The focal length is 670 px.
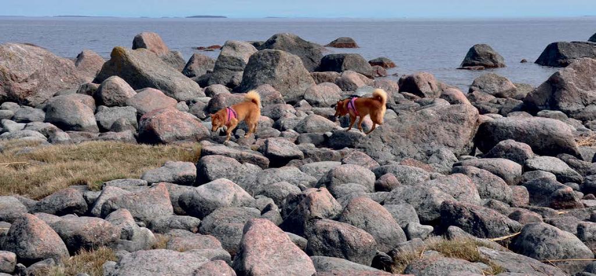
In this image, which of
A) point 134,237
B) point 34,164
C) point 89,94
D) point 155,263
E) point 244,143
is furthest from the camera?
point 89,94

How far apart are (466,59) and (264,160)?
33814mm

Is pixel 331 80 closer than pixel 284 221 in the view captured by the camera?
No

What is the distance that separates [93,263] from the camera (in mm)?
6723

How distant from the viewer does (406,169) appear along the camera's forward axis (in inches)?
421

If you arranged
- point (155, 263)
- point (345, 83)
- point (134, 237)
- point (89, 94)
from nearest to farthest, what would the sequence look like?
1. point (155, 263)
2. point (134, 237)
3. point (89, 94)
4. point (345, 83)

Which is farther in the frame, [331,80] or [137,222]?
[331,80]

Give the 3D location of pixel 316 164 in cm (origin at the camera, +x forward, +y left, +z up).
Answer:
(1155, -32, -45)

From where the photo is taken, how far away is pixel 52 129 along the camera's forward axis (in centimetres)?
1479

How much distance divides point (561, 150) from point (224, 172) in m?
6.98

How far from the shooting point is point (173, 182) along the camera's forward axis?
10570 millimetres

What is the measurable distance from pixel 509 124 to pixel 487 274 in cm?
793

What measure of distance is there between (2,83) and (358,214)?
13.9 meters

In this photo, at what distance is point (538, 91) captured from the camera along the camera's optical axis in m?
19.9

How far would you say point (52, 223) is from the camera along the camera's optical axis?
299 inches

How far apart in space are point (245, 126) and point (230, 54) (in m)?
10.8

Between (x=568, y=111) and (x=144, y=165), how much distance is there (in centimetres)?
1305

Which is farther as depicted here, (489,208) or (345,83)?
(345,83)

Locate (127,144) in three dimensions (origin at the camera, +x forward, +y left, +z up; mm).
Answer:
(12734, 3265, -122)

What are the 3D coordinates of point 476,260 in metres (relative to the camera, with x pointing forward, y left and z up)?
(6.78, -1.81, -1.25)

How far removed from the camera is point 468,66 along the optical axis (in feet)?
138

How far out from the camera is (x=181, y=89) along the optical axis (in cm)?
1983

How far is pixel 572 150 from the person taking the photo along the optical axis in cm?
1327
